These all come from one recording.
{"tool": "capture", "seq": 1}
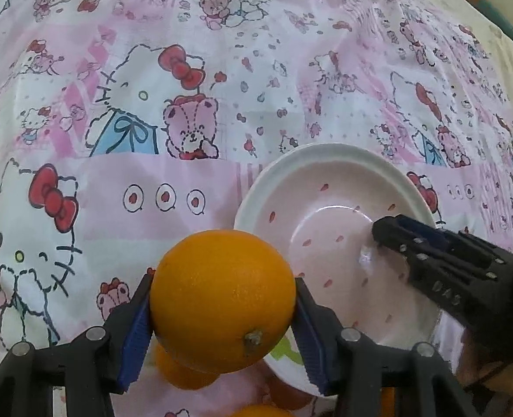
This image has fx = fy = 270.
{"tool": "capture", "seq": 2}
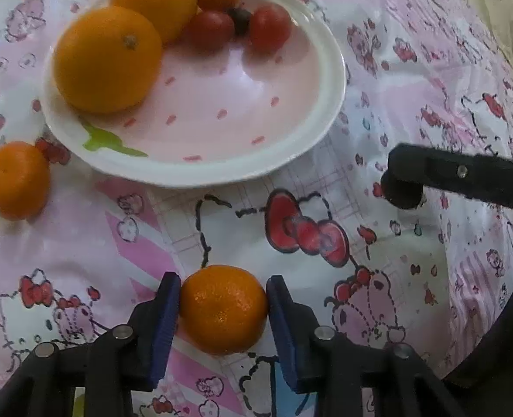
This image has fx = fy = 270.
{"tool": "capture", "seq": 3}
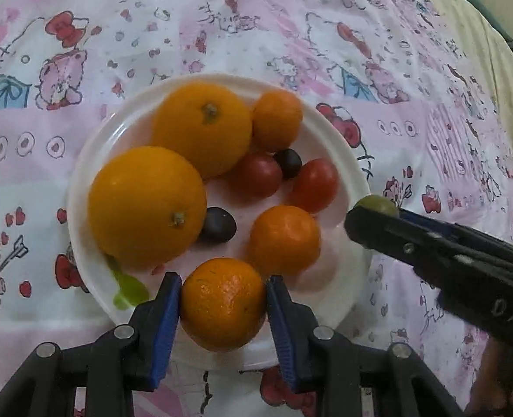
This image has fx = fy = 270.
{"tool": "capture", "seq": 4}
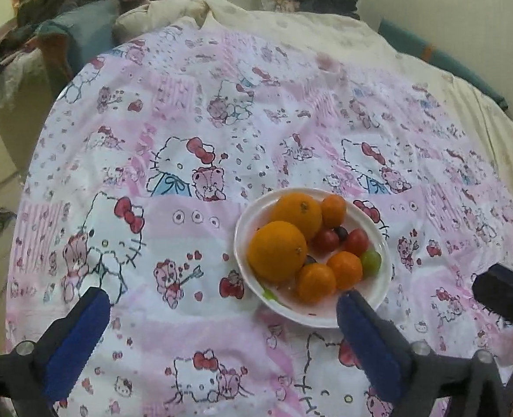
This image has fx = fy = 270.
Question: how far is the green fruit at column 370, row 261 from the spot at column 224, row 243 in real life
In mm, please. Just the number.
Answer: 177

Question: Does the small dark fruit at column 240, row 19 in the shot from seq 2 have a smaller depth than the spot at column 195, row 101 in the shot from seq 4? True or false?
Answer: True

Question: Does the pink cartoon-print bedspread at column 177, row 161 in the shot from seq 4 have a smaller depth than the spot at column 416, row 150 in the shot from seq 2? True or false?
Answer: False

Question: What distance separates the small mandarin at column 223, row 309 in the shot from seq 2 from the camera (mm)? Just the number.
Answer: 105

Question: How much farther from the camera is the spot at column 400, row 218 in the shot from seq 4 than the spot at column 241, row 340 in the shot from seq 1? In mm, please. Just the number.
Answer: 299

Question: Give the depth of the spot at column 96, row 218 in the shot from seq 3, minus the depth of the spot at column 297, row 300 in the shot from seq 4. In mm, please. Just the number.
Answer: -172

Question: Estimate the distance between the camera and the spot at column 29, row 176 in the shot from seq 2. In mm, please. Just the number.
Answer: 99

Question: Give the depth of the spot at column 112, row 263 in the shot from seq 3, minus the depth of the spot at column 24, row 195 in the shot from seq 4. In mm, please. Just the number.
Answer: -138

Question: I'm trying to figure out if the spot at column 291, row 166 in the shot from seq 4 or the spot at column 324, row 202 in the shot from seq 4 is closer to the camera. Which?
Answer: spot at column 324, row 202 in the shot from seq 4

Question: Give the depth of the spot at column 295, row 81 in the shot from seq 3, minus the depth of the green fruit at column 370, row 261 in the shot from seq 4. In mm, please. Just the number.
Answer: -79

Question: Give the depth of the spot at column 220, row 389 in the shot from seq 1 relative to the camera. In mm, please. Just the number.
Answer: 155

